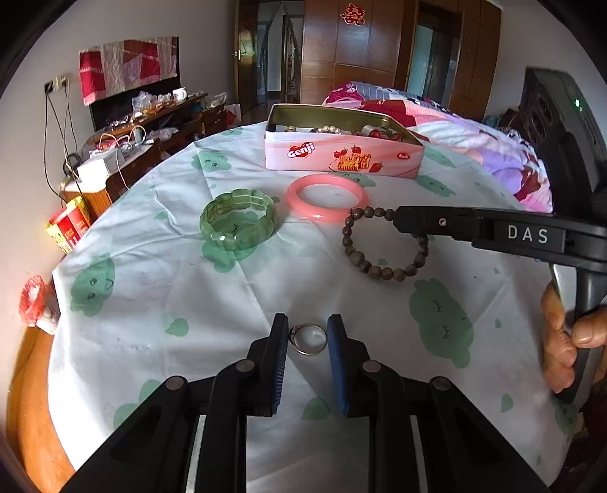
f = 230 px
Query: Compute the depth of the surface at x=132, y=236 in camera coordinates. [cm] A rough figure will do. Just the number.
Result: 16
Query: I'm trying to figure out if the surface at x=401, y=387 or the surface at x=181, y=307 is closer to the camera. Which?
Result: surface at x=401, y=387
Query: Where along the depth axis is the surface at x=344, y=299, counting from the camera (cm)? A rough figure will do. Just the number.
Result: 14
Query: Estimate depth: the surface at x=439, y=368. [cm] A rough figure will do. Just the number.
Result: 11
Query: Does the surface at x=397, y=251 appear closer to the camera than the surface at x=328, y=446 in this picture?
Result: no
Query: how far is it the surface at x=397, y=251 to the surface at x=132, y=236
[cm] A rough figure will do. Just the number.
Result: 22
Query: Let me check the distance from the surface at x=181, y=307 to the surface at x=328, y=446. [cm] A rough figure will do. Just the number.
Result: 11
